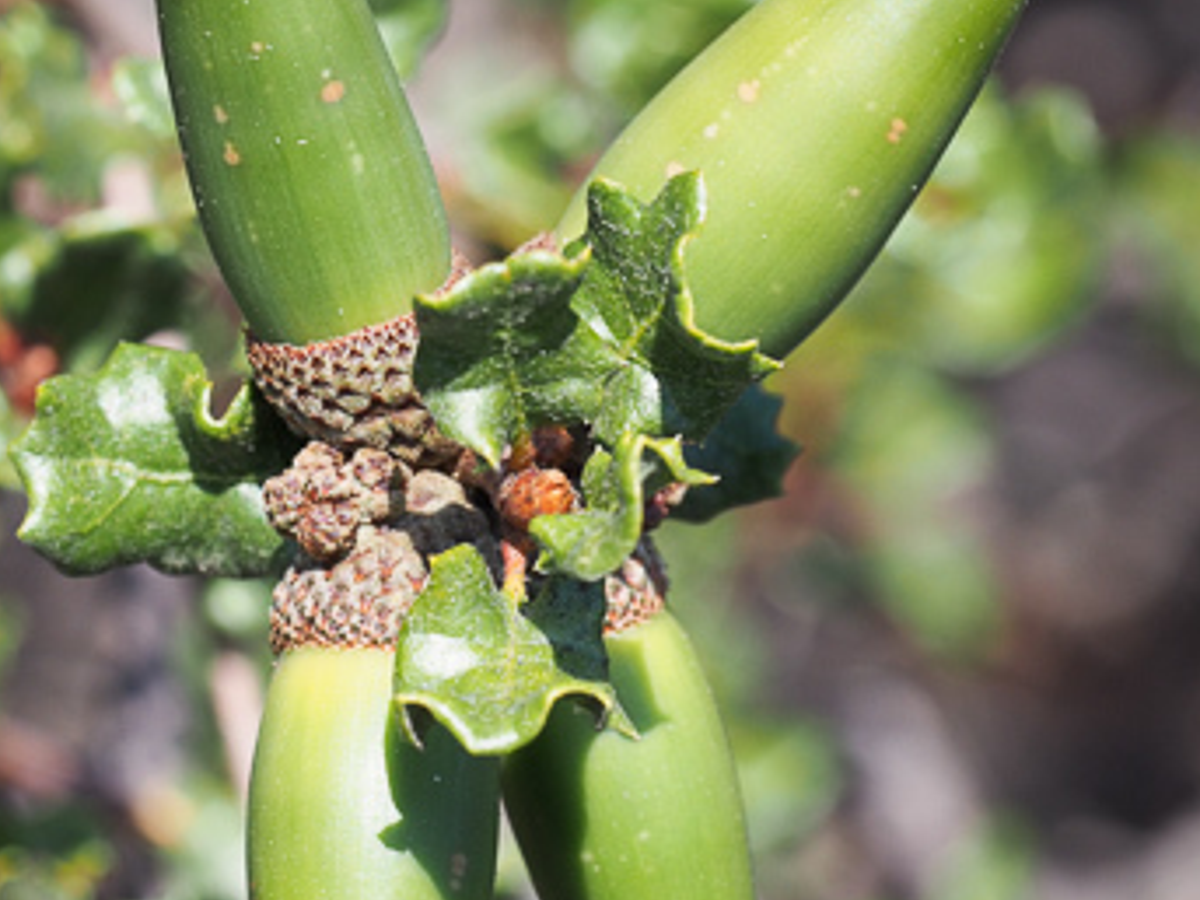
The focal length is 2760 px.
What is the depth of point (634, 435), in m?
0.107
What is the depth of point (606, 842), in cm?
11.1
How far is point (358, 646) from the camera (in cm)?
11.0
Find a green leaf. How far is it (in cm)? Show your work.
Pixel: (586, 337)
Endpoints: (418, 383), (690, 306)
Apparent size = √((690 - 418)² + (383 - 306)²) = 283 px
Actual size ≈ 1.1 cm
Distance = focal length · actual size / apparent size = 2760 · 1.1 / 283 = 10.7 cm
